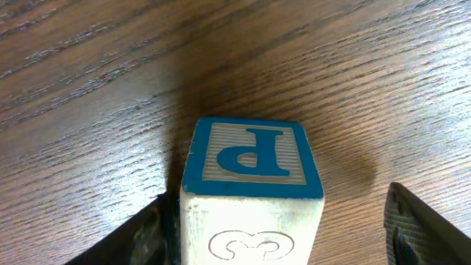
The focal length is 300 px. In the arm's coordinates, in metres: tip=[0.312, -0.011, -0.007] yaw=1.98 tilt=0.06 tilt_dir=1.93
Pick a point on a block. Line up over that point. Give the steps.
Block: at (253, 199)
Where the gripper would land: (271, 196)
Offset right in the picture ≈ -0.006 m
Offset up in the picture ≈ 0.027 m
Picture right, in the arm's axes = (cos(yaw), sin(yaw)) = (cos(1.98), sin(1.98)) = (-0.398, 0.917)
Picture up, in the arm's axes = (-sin(yaw), cos(yaw)) = (-0.917, -0.398)
Move = offset right × picture right + offset up × picture up = -0.006 × (-0.398, 0.917) + 0.027 × (-0.917, -0.398) = (-0.022, -0.016) m
Goal = tip + move = (0.312, -0.011) + (-0.022, -0.016) = (0.290, -0.027) m
Length of the move = √((-0.022)² + (-0.016)²) = 0.027 m
Lined up before the move (within 0.02 m)? 0.027 ≥ 0.02, so no
